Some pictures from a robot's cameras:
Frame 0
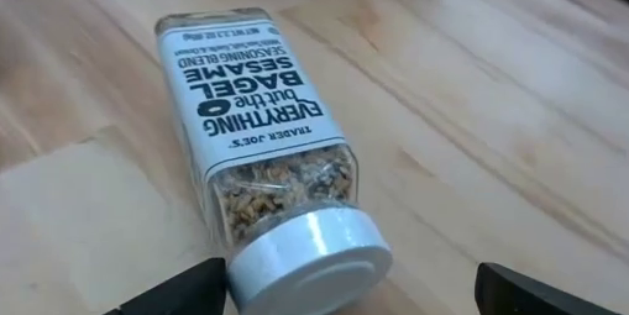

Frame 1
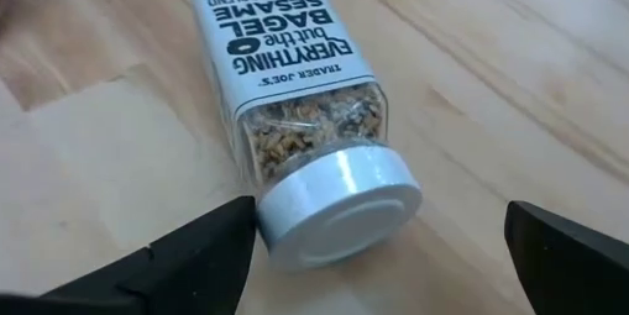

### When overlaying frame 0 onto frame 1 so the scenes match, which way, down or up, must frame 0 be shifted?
Up

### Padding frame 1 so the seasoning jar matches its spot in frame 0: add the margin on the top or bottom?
Top

